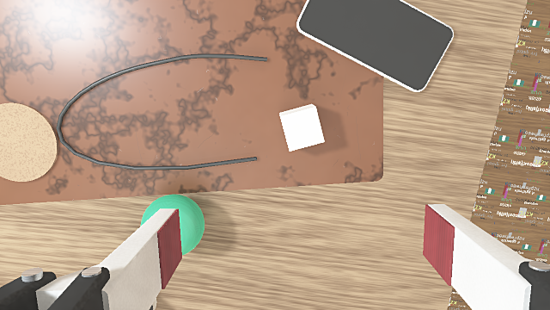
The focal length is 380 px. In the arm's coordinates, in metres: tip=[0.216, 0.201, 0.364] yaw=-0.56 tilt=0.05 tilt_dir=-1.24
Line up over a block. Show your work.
Block: at (302, 127)
Where the gripper would land: (279, 130)
Gap right in the picture ≈ 0.022 m
Gap up in the picture ≈ 0.008 m
Picture right, in the arm's axes = (cos(yaw), sin(yaw)) = (cos(-0.56), sin(-0.56)) = (0.847, -0.531)
Picture up, in the arm's axes = (-sin(yaw), cos(yaw)) = (0.531, 0.847)
Move = gap right × picture right + gap up × picture up = 0.022 × (0.847, -0.531) + 0.008 × (0.531, 0.847) = (0.023, -0.005) m
New position = tip + move = (0.216, 0.201) + (0.023, -0.005) = (0.239, 0.196) m
Length of the move = √(0.023² + (-0.005)²) = 0.024 m
Already lined up (within 0.02 m)? 0.024 ≥ 0.02, so no
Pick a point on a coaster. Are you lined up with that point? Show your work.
Coaster: at (26, 143)
Where the gripper would land: (279, 130)
Gap right in the picture ≈ -0.279 m
Gap up in the picture ≈ -0.006 m
Picture right, in the arm's axes = (cos(yaw), sin(yaw)) = (cos(-0.56), sin(-0.56)) = (0.847, -0.531)
Picture up, in the arm's axes = (-sin(yaw), cos(yaw)) = (0.531, 0.847)
Move = gap right × picture right + gap up × picture up = -0.279 × (0.847, -0.531) + (-0.006) × (0.531, 0.847) = (-0.239, 0.143) m
New position = tip + move = (0.216, 0.201) + (-0.239, 0.143) = (-0.023, 0.344) m
Length of the move = √((-0.239)² + 0.143²) = 0.279 m
Lined up (within 0.02 m)? 0.279 ≥ 0.02, so no
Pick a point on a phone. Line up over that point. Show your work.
Phone: at (380, 36)
Where the gripper would land: (279, 130)
Gap right in the picture ≈ 0.107 m
Gap up in the picture ≈ 0.097 m
Picture right, in the arm's axes = (cos(yaw), sin(yaw)) = (cos(-0.56), sin(-0.56)) = (0.847, -0.531)
Picture up, in the arm's axes = (-sin(yaw), cos(yaw)) = (0.531, 0.847)
Move = gap right × picture right + gap up × picture up = 0.107 × (0.847, -0.531) + 0.097 × (0.531, 0.847) = (0.142, 0.025) m
New position = tip + move = (0.216, 0.201) + (0.142, 0.025) = (0.358, 0.226) m
Length of the move = √(0.142² + 0.025²) = 0.144 m
Already lined up (within 0.02 m)? 0.144 ≥ 0.02, so no
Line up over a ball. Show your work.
Ball: at (187, 218)
Where the gripper would land: (279, 130)
Gap right in the picture ≈ -0.097 m
Gap up in the picture ≈ -0.080 m
Picture right, in the arm's axes = (cos(yaw), sin(yaw)) = (cos(-0.56), sin(-0.56)) = (0.847, -0.531)
Picture up, in the arm's axes = (-sin(yaw), cos(yaw)) = (0.531, 0.847)
Move = gap right × picture right + gap up × picture up = -0.097 × (0.847, -0.531) + (-0.080) × (0.531, 0.847) = (-0.125, -0.016) m
New position = tip + move = (0.216, 0.201) + (-0.125, -0.016) = (0.091, 0.185) m
Length of the move = √((-0.125)² + (-0.016)²) = 0.126 m
Already lined up (within 0.02 m)? 0.126 ≥ 0.02, so no
